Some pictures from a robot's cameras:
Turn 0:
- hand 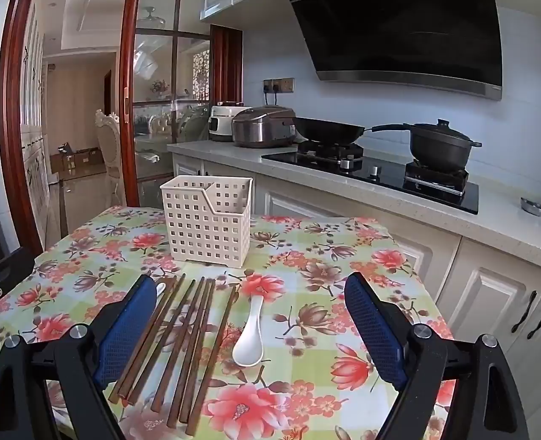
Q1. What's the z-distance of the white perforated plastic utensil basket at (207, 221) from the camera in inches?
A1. About 17.1 inches from the camera.

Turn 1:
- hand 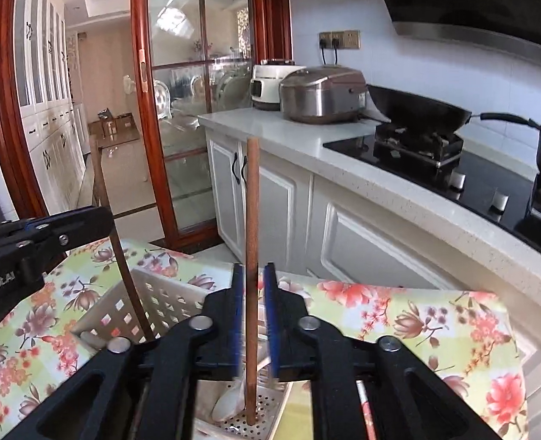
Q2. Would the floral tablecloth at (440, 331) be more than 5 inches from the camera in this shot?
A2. Yes

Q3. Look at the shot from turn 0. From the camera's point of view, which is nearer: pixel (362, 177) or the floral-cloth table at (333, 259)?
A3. The floral-cloth table at (333, 259) is in front.

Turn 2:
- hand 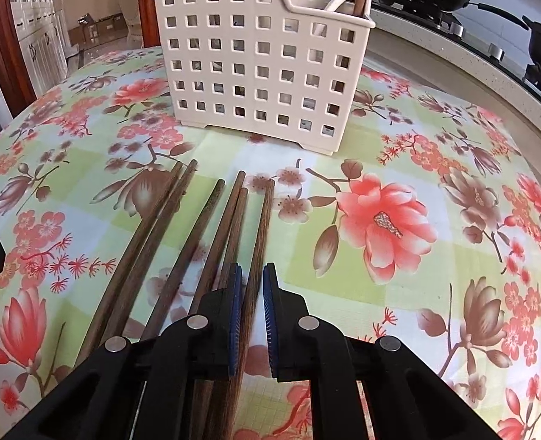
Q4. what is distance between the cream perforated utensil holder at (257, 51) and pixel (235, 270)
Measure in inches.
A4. Straight line: 5.3 inches.

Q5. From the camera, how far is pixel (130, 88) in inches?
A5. About 10.4 inches from the camera.

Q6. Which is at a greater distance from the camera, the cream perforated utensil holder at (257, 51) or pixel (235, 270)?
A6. Looks like the cream perforated utensil holder at (257, 51).

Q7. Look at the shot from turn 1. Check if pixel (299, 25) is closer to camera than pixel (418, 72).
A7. No

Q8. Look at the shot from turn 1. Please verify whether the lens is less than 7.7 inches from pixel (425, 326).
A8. No

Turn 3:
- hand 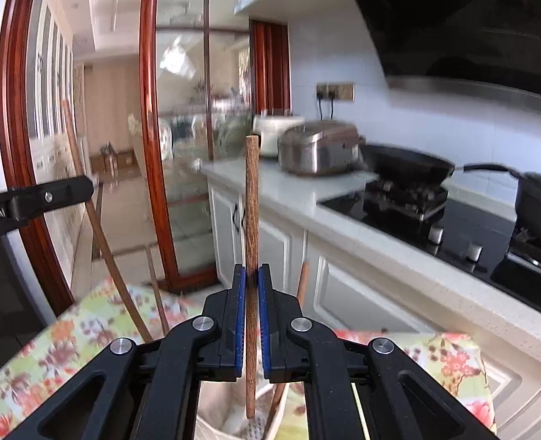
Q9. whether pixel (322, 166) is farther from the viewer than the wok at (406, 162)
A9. Yes

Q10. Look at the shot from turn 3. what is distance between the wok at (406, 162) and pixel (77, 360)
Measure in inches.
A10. roughly 32.1 inches

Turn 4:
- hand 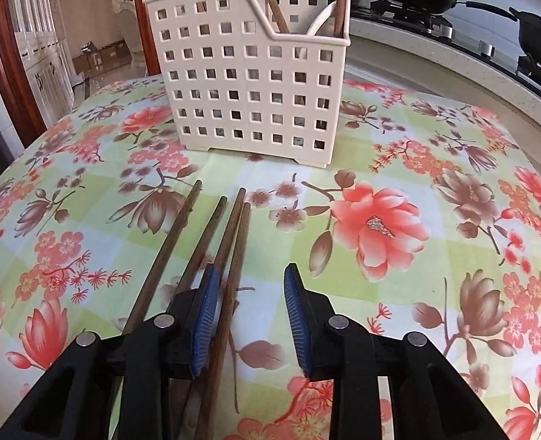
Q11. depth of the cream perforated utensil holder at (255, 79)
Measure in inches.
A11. About 6.6 inches.

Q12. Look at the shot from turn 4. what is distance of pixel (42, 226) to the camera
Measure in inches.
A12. Close to 6.9 inches.

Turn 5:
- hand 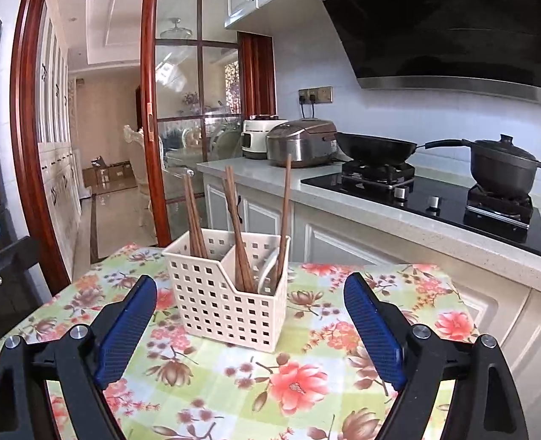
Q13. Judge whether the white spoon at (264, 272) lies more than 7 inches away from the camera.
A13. Yes

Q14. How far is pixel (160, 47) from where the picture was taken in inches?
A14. Roughly 47.3 inches.

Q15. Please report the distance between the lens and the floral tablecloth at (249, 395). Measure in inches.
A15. 10.5 inches or so.

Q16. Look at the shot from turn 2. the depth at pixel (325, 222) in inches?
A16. Approximately 6.3 inches.

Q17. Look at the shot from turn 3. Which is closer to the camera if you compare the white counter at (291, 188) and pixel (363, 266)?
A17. It's pixel (363, 266).

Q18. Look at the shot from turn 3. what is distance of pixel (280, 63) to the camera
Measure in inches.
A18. Close to 54.3 inches.

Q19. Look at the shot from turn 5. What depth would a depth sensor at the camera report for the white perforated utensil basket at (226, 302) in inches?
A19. Around 12.4 inches.

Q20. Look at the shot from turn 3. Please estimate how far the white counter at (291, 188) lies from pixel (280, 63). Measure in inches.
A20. About 38.0 inches, straight-line.

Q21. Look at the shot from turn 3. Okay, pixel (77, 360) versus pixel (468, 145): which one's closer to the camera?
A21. Pixel (77, 360).

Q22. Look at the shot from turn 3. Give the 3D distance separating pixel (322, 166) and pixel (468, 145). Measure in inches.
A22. roughly 22.9 inches

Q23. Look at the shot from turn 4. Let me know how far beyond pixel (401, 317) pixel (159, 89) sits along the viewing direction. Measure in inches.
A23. It's 9.4 inches farther away.

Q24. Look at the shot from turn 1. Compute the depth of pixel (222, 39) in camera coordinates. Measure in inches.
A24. Approximately 46.5 inches.

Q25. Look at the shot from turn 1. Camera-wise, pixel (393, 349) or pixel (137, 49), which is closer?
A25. That's pixel (393, 349).

